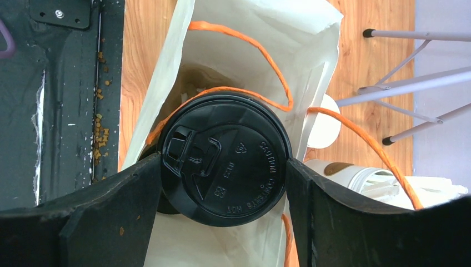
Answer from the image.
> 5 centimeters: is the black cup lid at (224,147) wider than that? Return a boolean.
True
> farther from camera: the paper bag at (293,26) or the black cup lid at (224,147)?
The paper bag, it's more distant.
